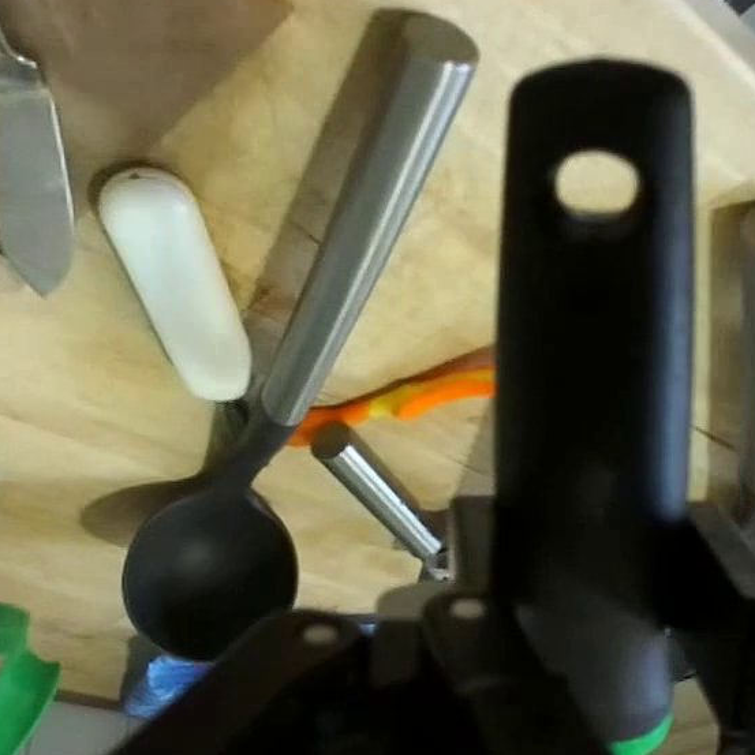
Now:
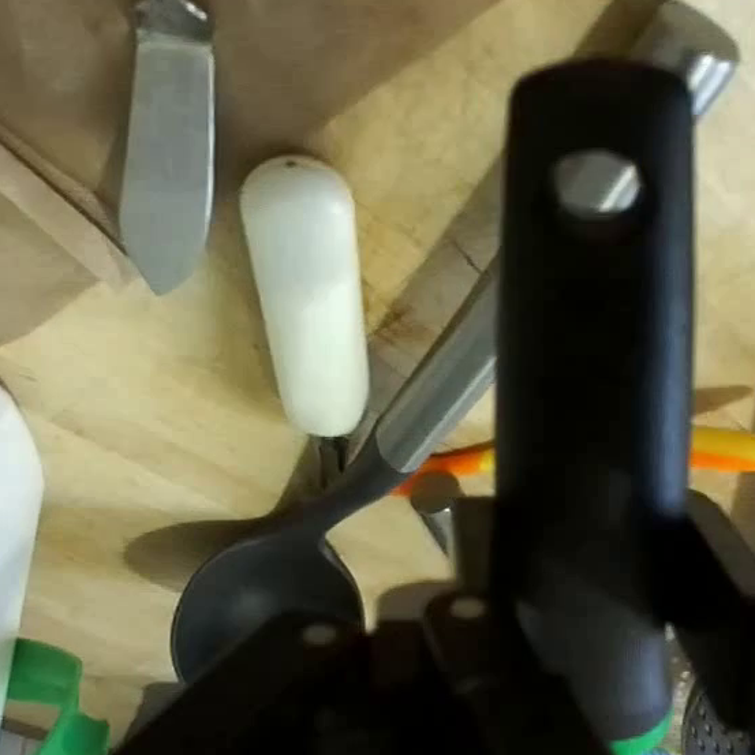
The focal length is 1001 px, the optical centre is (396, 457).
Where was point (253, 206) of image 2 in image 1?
[111, 213]
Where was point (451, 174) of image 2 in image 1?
[277, 169]
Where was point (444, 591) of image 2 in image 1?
on the gripper
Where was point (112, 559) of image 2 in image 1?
[70, 525]
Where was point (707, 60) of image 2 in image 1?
[449, 65]
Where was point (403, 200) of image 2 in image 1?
[242, 194]
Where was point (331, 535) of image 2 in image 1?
[256, 487]
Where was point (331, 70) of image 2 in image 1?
[153, 95]
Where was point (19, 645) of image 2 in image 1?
out of view
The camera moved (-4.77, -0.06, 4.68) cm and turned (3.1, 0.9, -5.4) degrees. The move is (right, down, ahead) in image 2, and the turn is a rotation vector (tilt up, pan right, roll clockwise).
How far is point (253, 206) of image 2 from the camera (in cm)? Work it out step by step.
In image 1: (111, 213)
Lens distortion: small
With the camera's turn undone = (111, 213) rotated by (-3.1, -0.9, 5.4) degrees = (119, 243)
Disparity in x = 119 − 253 = -134 px
Pixels from centre = 119 − 396 = -277 px
Depth = (focal length × move right − pixels from centre × move ahead) ÷ disparity = (1001 × (-4.77) − (-277) × 4.68) ÷ (-134) = (-4774.77 − (-1296.36)) ÷ (-134) = -3478.41 ÷ (-134) = 26.0 cm
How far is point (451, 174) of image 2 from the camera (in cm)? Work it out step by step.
In image 1: (277, 169)
Lens distortion: small
With the camera's turn undone = (277, 169) rotated by (-3.1, -0.9, 5.4) degrees = (288, 216)
Disparity in x = 288 − 451 = -163 px
Pixels from centre = 288 − 396 = -108 px
Depth = (focal length × move right − pixels from centre × move ahead) ÷ disparity = (1001 × (-4.77) − (-108) × 4.68) ÷ (-163) = (-4774.77 − (-505.44)) ÷ (-163) = -4269.33 ÷ (-163) = 26.2 cm
